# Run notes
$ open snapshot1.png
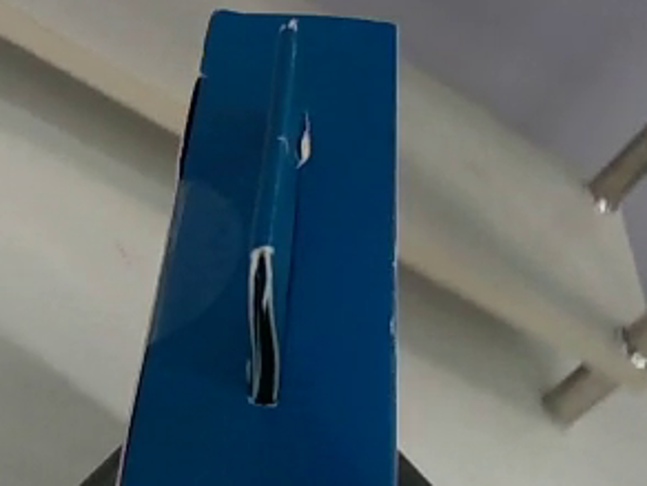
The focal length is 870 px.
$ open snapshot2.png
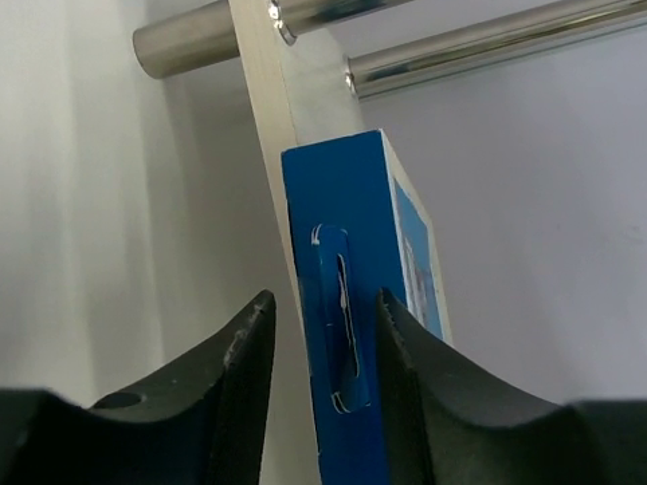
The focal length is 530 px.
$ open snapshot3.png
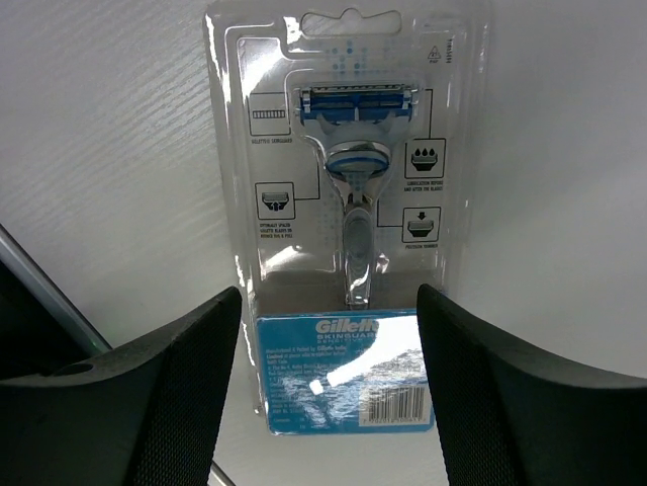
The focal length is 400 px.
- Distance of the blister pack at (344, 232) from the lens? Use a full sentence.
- The blister pack at (344, 232) is at a depth of 158 millimeters.
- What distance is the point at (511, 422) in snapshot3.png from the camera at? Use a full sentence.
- The camera is separated from the point at (511, 422) in snapshot3.png by 71 millimeters.
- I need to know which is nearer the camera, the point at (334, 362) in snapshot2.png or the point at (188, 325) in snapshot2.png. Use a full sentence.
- Comparing how far the point at (334, 362) in snapshot2.png and the point at (188, 325) in snapshot2.png are from the camera, the nearer is the point at (334, 362) in snapshot2.png.
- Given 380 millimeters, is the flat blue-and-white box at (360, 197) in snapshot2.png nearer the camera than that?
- yes
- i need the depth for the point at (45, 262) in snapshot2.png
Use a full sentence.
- From the lens, the point at (45, 262) in snapshot2.png is about 155 millimeters away.
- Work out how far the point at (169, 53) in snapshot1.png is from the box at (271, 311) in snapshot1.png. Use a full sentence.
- From the point at (169, 53) in snapshot1.png to the box at (271, 311) in snapshot1.png it is 361 millimeters.
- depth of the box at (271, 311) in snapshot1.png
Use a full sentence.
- The estimated depth of the box at (271, 311) in snapshot1.png from the camera is 111 millimeters.
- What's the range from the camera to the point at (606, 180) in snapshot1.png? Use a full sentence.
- The point at (606, 180) in snapshot1.png has a depth from the camera of 625 millimeters.
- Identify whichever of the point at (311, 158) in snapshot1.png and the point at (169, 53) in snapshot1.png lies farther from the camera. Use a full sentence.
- Of the point at (311, 158) in snapshot1.png and the point at (169, 53) in snapshot1.png, the more distant from the viewpoint is the point at (169, 53) in snapshot1.png.
